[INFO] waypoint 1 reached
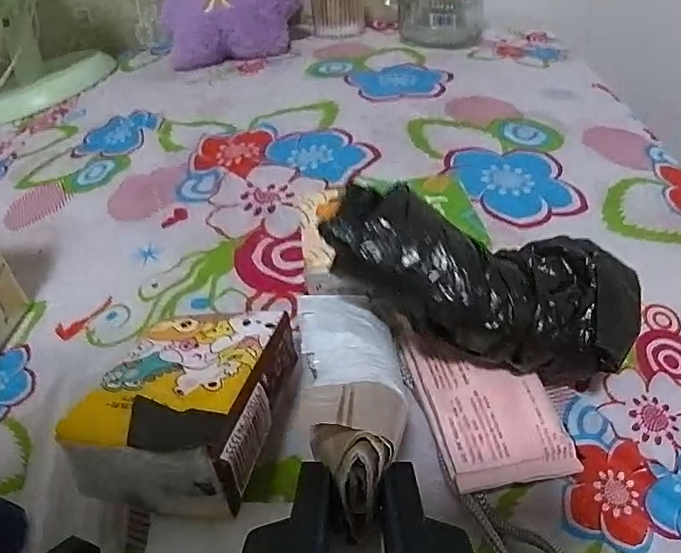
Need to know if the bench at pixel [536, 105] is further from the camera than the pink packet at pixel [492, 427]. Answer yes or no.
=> Yes
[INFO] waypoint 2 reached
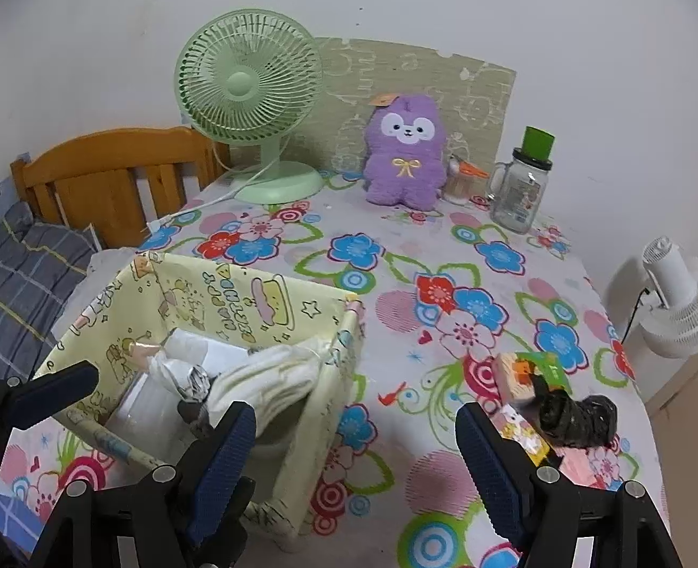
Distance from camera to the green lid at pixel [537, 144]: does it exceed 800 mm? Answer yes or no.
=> No
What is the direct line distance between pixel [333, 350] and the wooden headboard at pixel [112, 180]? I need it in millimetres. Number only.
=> 871
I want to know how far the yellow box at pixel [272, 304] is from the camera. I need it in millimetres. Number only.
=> 236
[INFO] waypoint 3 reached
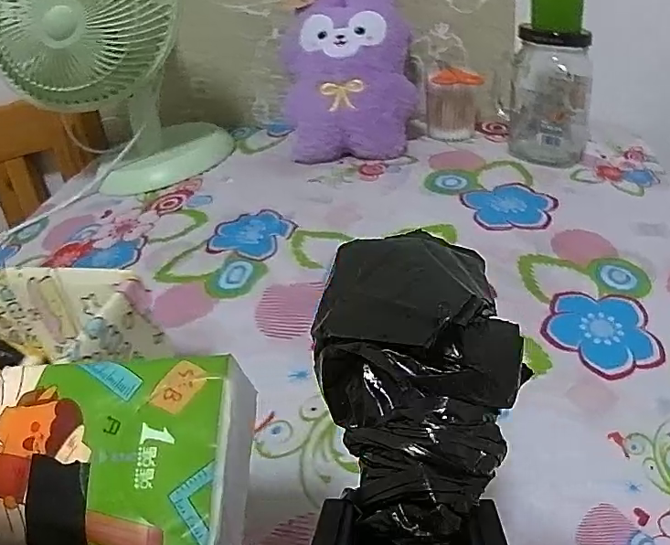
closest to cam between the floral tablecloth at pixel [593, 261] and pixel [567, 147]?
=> floral tablecloth at pixel [593, 261]
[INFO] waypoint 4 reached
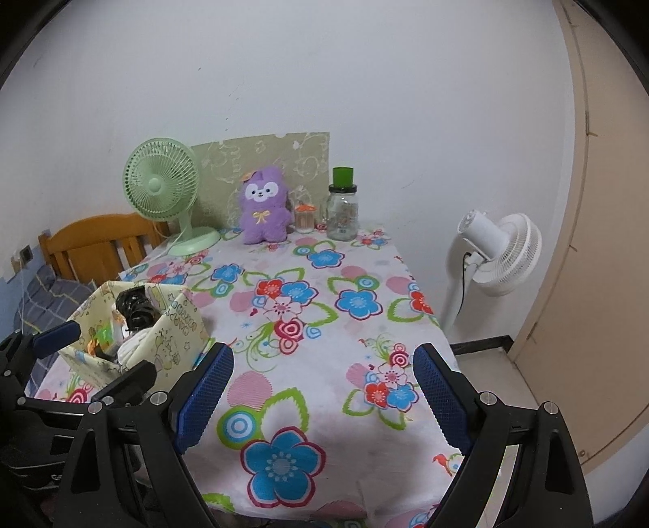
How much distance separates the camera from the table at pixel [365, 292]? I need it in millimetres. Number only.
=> 449
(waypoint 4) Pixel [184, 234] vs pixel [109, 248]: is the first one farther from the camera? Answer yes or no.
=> No
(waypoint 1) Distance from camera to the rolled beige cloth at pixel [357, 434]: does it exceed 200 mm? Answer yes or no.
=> No
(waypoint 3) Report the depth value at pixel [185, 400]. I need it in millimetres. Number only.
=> 126
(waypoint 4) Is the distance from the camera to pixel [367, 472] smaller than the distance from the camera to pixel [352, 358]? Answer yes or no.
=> Yes
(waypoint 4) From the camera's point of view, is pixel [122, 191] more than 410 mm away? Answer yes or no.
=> Yes
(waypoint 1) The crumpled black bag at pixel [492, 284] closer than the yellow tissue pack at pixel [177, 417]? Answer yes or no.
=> No
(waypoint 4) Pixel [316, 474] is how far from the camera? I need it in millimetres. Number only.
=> 188
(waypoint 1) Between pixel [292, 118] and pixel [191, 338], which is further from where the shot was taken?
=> pixel [292, 118]
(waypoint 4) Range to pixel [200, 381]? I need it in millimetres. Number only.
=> 81
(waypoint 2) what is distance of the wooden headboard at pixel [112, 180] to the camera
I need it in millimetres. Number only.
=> 688
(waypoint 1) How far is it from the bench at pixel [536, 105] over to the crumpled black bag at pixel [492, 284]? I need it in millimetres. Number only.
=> 269
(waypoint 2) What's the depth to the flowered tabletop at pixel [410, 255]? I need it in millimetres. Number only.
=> 436
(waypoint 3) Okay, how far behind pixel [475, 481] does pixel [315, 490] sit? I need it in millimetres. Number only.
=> 153
